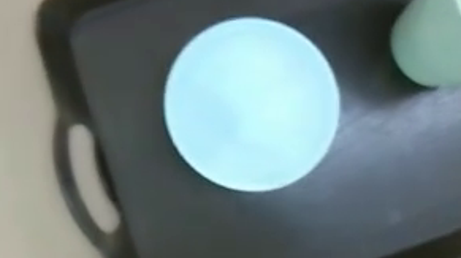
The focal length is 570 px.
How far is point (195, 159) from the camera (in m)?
0.410
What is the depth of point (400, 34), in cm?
40.6
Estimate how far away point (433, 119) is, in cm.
44.6
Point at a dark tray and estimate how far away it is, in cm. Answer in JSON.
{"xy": [434, 174], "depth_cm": 44.7}
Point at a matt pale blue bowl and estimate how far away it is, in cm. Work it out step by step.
Pixel: (251, 87)
Opposite edges: (165, 104), (339, 104)
Apparent span = 339 - 165 = 174 px
Actual span ≈ 12.8 cm
Distance = focal length * actual span / apparent span = 570 * 12.8 / 174 = 41.9 cm
